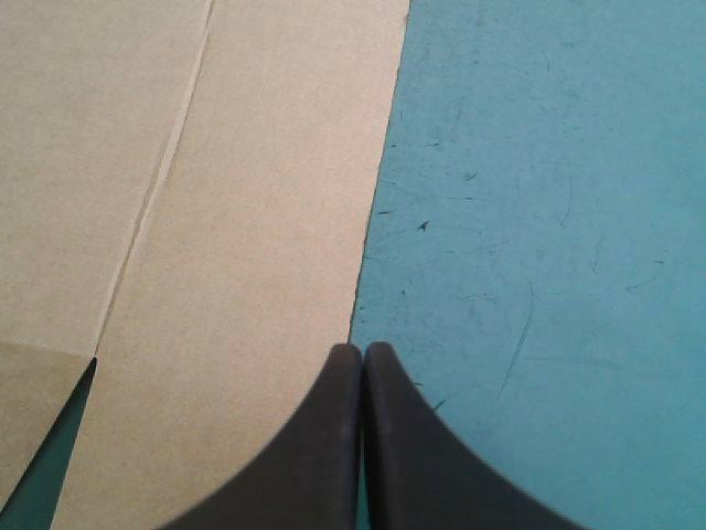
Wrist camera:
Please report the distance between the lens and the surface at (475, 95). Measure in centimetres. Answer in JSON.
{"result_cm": 26.7}
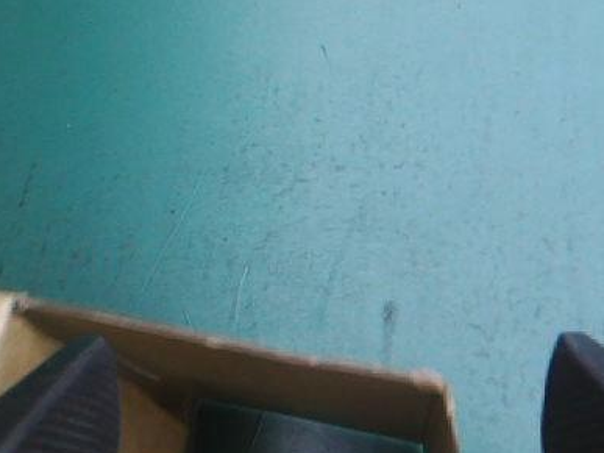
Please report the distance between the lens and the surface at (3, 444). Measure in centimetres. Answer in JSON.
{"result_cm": 8.8}
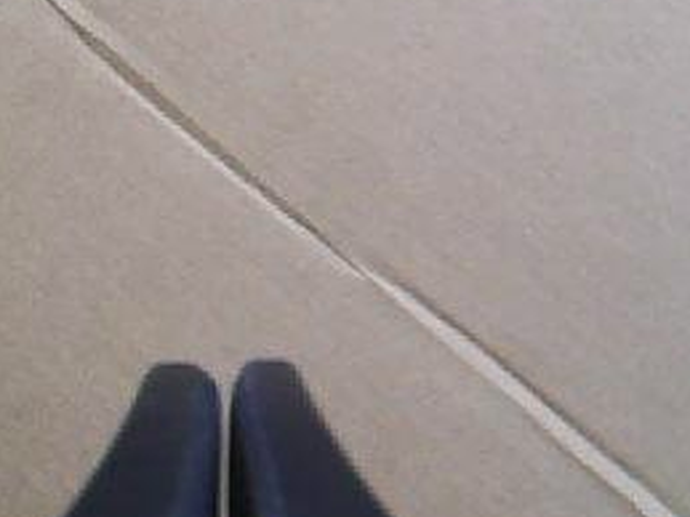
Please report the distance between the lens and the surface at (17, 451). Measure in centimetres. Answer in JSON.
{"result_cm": 27.5}
